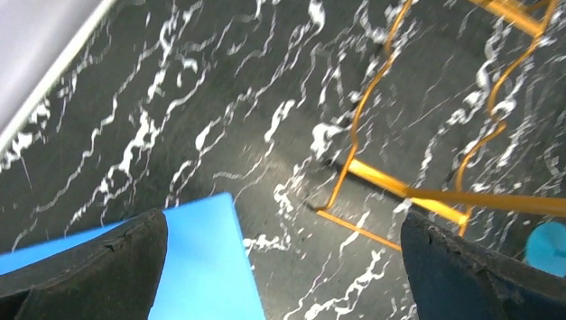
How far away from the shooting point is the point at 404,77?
1.500 ft

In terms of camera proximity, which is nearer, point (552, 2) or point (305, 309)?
point (305, 309)

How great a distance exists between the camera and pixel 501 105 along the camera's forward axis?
1.575 ft

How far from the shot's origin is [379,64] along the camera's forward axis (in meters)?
0.45

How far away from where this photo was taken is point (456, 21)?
0.47m

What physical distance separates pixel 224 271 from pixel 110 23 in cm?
28.0

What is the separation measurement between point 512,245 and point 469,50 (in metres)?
0.25

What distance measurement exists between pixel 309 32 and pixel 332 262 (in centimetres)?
25.9

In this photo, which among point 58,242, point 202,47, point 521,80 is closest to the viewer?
point 58,242

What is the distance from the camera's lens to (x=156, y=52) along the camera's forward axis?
40.8 centimetres

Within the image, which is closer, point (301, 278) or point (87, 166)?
point (87, 166)

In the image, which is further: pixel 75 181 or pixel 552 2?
pixel 552 2

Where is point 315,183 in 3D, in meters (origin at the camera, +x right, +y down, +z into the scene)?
(0.036, 0.026, 0.433)

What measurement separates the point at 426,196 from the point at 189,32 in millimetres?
292

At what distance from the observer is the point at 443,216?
16.12 inches

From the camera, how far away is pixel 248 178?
16.53 inches

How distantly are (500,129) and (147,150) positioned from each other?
0.42 meters

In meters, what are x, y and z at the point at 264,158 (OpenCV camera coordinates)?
(-0.019, -0.002, 0.424)

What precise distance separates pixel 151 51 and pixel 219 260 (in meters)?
0.23

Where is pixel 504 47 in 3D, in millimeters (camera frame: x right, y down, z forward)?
(277, -141, 484)

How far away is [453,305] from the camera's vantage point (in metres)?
0.10

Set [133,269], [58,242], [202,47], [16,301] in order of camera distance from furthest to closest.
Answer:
[202,47], [58,242], [133,269], [16,301]

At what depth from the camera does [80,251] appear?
0.326 ft
